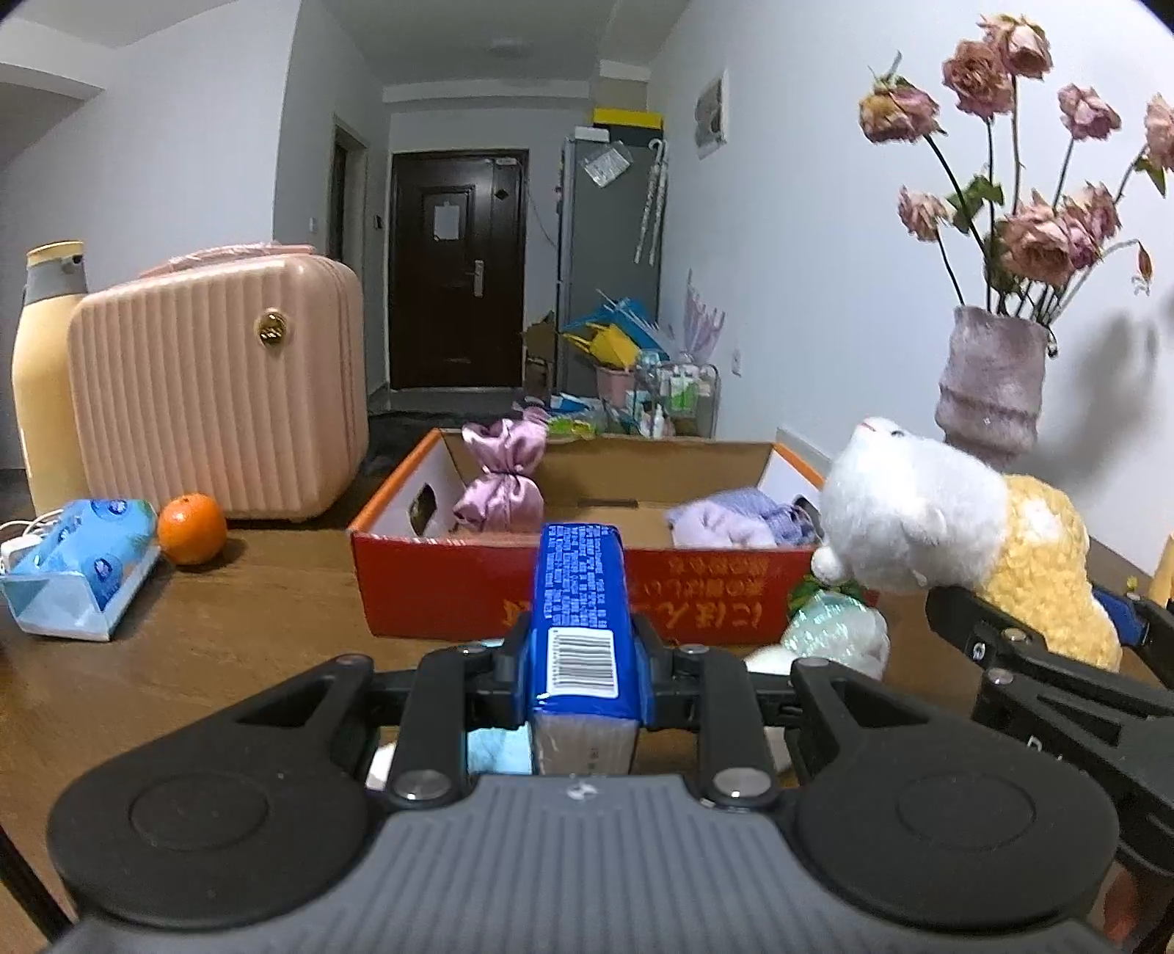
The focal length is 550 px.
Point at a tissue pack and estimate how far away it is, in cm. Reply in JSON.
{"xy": [585, 684], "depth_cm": 11.3}
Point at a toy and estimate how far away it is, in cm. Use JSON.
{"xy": [915, 514], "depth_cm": 13.8}
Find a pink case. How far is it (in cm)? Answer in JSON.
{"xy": [218, 372], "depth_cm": 37.7}
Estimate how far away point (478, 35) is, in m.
2.652
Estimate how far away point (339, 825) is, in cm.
4.8
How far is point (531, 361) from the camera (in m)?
4.477
